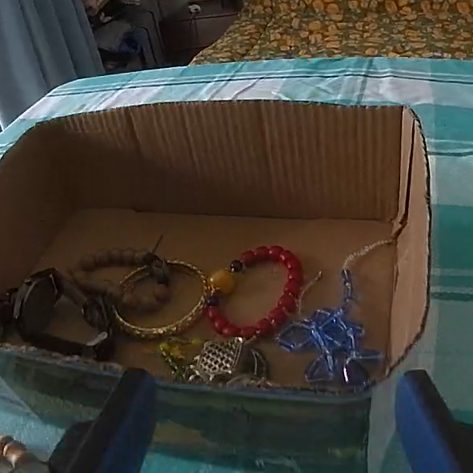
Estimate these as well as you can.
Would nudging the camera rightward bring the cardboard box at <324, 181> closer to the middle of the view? yes
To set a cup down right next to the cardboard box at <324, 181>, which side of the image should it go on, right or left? right
